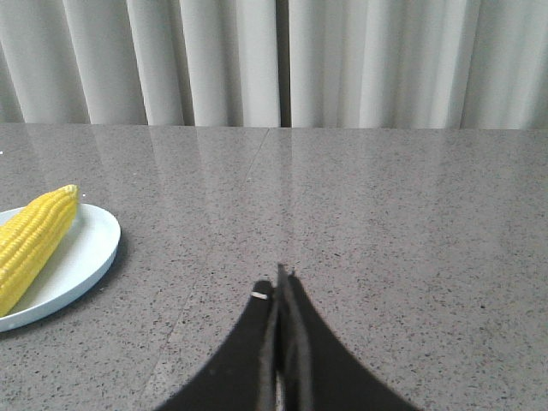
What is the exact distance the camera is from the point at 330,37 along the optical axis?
66.6cm

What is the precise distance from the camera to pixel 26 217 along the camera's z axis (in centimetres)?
39.7

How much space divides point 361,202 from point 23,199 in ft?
1.353

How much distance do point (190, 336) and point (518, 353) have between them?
0.233 meters

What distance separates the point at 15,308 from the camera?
347 mm

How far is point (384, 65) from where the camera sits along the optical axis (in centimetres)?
66.1

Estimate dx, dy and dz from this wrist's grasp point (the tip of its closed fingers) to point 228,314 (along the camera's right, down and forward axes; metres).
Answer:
(-0.037, 0.063, 0.220)

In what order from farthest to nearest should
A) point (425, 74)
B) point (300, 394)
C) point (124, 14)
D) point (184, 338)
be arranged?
point (124, 14), point (425, 74), point (184, 338), point (300, 394)

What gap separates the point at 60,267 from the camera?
1.295 feet

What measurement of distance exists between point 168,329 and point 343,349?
275 mm

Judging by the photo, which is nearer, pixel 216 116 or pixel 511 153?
pixel 511 153

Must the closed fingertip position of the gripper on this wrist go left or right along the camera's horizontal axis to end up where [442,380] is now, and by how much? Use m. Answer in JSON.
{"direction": "right", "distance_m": 0.108}

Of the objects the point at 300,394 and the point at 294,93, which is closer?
the point at 300,394

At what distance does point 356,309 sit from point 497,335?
0.329 feet

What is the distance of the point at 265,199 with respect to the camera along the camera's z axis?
502mm

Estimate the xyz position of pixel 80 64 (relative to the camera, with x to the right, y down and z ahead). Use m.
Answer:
(-0.327, -0.224, 0.728)

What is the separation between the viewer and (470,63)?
2.146 feet

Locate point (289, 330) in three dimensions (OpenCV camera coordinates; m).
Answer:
(0.004, 0.028, 0.086)

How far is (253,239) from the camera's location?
0.428 meters

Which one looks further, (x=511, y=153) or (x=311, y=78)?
(x=311, y=78)

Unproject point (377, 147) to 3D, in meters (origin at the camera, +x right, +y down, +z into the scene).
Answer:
(0.157, -0.071, 0.627)

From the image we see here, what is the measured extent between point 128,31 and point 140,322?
0.561 metres

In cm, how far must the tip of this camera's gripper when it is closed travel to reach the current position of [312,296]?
24.1

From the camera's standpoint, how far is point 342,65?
68.4 centimetres

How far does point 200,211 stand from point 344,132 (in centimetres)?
31.3

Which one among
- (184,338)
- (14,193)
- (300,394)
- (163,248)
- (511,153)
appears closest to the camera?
(300,394)

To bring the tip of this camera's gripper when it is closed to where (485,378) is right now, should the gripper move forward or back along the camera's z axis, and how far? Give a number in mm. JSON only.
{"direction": "forward", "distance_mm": 161}
